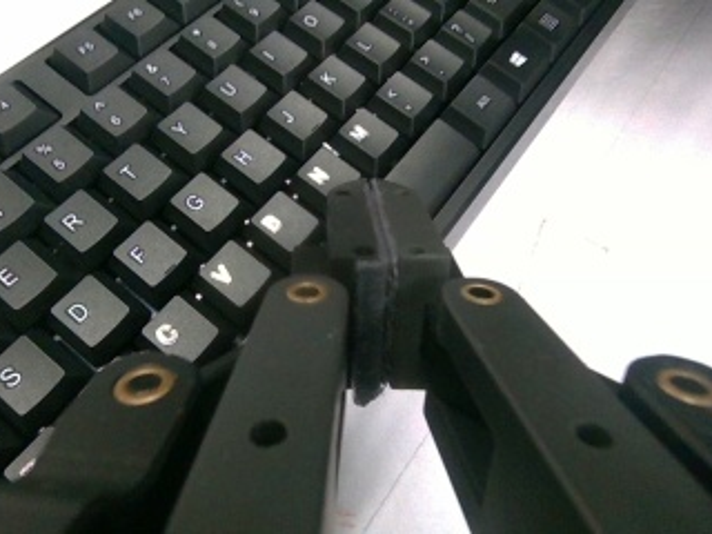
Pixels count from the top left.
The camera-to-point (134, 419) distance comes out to 53 mm.
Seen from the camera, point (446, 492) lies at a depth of 121 mm.
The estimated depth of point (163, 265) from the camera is 116 mm.
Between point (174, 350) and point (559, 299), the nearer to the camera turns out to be point (174, 350).
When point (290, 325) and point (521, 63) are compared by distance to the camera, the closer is point (290, 325).
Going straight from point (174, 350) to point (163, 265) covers 21 mm.
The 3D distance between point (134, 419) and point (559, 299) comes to 127 mm.
